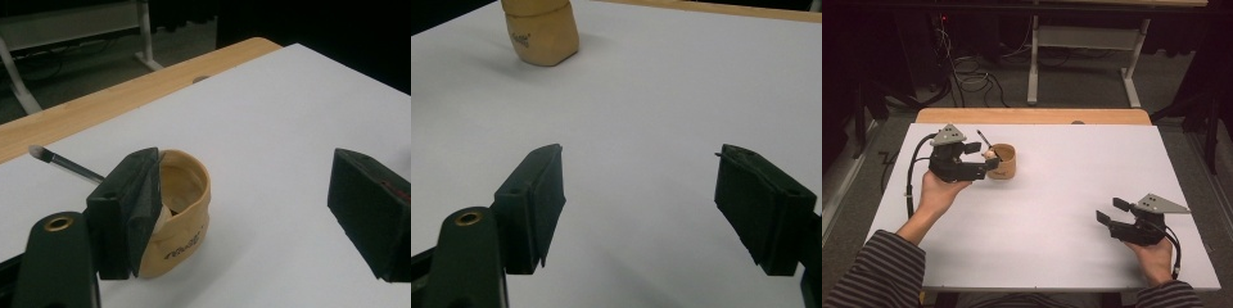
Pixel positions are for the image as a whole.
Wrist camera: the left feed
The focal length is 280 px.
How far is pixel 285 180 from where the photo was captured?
323mm

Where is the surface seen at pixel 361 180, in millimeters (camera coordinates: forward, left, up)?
(80, -46, -8)

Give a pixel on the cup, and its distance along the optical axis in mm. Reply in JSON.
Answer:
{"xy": [184, 212], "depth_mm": 196}

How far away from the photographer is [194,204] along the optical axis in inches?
7.92

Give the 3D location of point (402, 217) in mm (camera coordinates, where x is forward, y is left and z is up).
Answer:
(64, -47, -15)

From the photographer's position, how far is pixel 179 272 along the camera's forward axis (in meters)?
0.242

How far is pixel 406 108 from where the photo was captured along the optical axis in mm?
443

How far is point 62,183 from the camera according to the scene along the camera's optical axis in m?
0.302

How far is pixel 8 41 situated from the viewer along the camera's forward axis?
4.451 feet

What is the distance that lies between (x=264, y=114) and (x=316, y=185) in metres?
0.137

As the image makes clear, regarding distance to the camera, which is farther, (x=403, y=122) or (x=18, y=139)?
(x=403, y=122)

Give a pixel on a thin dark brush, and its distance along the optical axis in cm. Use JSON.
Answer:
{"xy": [64, 164], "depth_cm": 18.0}

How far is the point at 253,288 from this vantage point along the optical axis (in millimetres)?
235

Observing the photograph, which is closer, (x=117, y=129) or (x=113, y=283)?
(x=113, y=283)

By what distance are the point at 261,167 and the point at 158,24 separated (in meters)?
2.018

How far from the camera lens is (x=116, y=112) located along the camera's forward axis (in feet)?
1.390

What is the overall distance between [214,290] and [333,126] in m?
0.291

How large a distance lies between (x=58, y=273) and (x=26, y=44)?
170.0 centimetres

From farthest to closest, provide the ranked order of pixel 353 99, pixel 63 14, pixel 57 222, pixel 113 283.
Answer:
1. pixel 63 14
2. pixel 353 99
3. pixel 113 283
4. pixel 57 222
